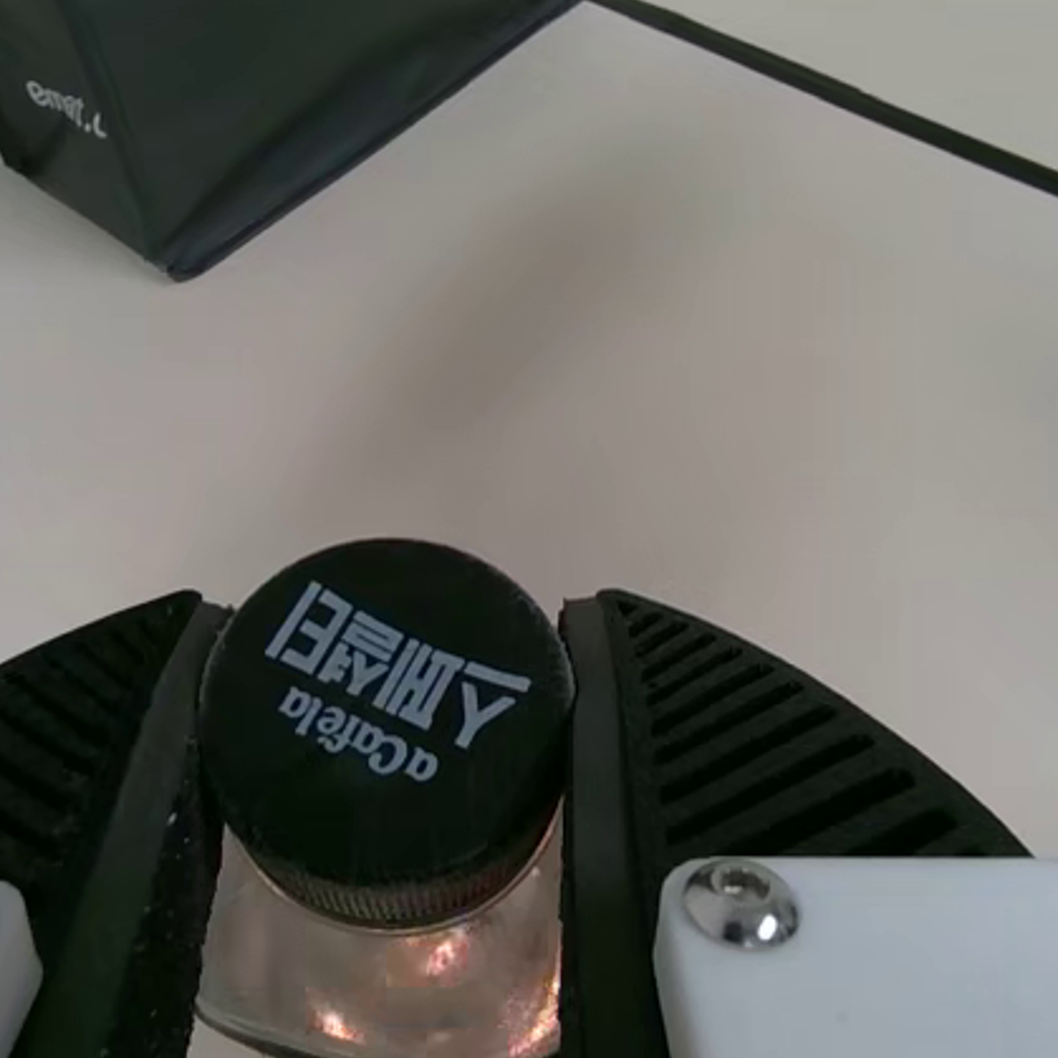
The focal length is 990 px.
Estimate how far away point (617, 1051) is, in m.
0.067
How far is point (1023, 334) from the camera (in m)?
0.382
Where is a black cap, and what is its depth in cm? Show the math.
Position in the image: (385, 700)
Edges: (360, 925), (404, 542)
Apparent size = sqrt((404 - 360)^2 + (925 - 542)^2) = 386 px
Real size: about 4.1 cm
Depth = focal length * real size / apparent size = 990 * 4.1 / 386 = 10.5 cm
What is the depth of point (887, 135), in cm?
45.0
